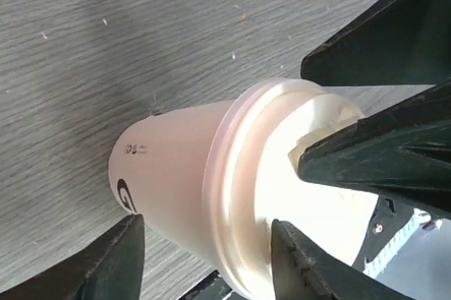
What distance separates the cup seen at [202, 173] from the camera, in inches? Answer: 6.3
